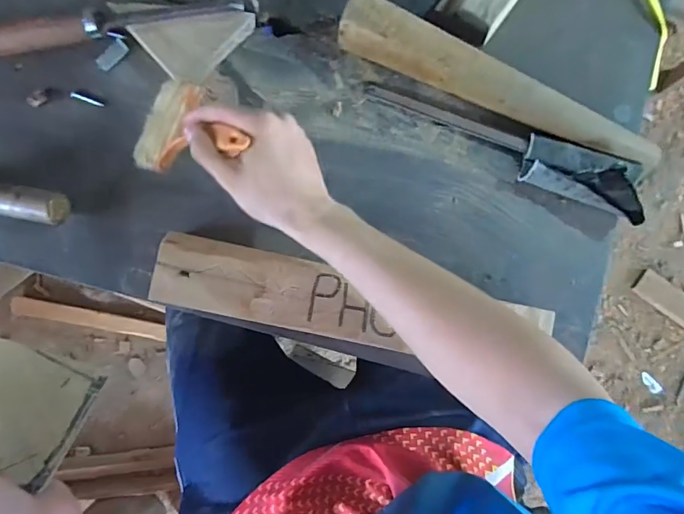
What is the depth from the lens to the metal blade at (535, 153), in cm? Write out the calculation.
Edges: (365, 93), (639, 197)
Real span across the line of sight ≈ 31.2 cm
Span in pixels = sqrt((639 - 365)^2 + (197 - 93)^2) = 293 px
Focal length ≈ 460 px
Depth = focal length * real span / span in pixels = 460 * 31.2 / 293 = 49.0 cm
